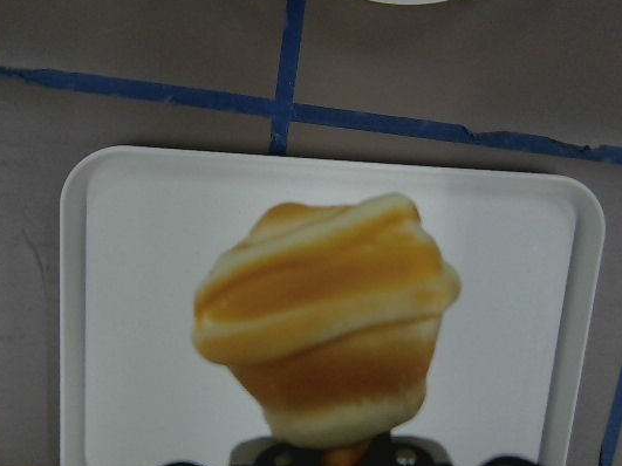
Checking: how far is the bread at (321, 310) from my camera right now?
4.4 in
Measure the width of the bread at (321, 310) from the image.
2.1 in
